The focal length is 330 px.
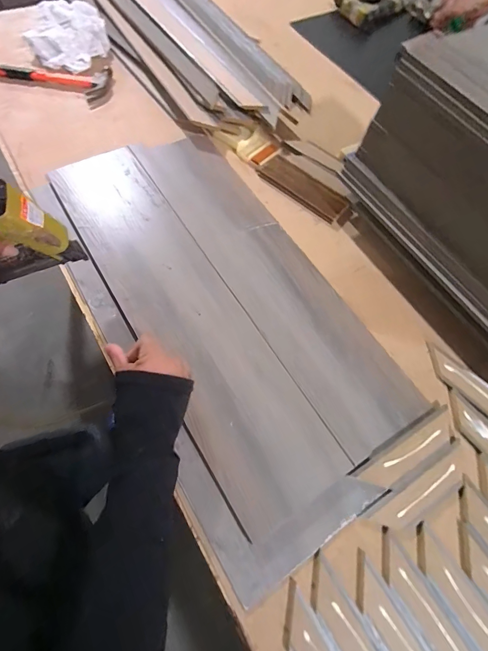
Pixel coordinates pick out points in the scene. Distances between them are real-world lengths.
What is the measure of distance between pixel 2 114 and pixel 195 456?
79.0 centimetres

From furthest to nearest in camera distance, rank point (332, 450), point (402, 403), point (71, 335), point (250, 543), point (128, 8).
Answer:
point (71, 335) → point (128, 8) → point (402, 403) → point (332, 450) → point (250, 543)

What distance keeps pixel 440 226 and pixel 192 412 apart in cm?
48.3

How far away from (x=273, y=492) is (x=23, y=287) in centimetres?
141.1

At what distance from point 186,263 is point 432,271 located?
41.0 cm

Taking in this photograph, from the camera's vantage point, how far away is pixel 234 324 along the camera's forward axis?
0.504 m

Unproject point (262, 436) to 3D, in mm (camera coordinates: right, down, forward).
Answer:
(23, 146, 443)

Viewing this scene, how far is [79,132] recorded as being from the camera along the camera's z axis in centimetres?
65.6

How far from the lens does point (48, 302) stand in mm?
1347

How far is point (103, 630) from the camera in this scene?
0.275 meters

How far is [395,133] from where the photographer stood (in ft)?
1.703

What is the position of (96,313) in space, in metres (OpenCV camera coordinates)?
(-0.233, -0.019, 0.503)

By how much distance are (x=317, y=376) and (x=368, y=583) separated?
0.252 metres

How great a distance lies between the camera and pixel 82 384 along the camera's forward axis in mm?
1193

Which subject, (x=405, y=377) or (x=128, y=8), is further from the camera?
(x=128, y=8)

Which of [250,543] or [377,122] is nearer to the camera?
[250,543]

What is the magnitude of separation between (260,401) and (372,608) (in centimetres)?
26.1

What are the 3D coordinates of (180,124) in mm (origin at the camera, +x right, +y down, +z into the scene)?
(-142, -441, 704)

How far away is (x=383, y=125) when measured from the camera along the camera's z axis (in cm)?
51.8

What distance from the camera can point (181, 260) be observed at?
0.539m

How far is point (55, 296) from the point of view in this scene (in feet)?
4.449

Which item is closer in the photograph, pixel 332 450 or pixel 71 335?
pixel 332 450

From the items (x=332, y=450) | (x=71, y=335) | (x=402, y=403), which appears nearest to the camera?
(x=332, y=450)
